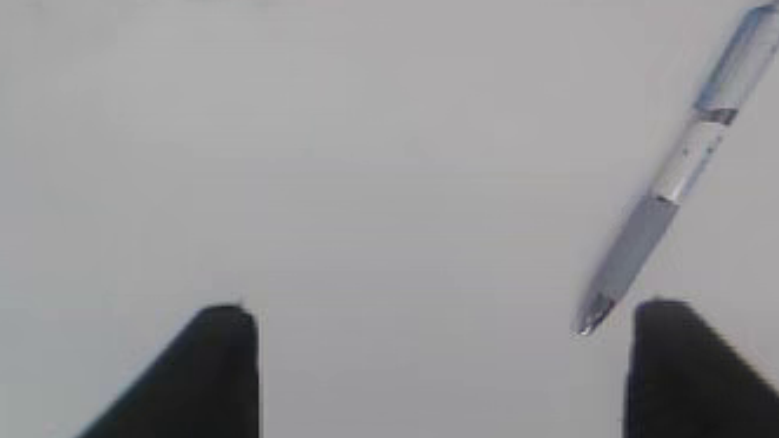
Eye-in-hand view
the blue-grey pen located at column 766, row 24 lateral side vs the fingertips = right
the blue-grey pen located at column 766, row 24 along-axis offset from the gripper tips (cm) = 29
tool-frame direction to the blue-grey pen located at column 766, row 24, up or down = down
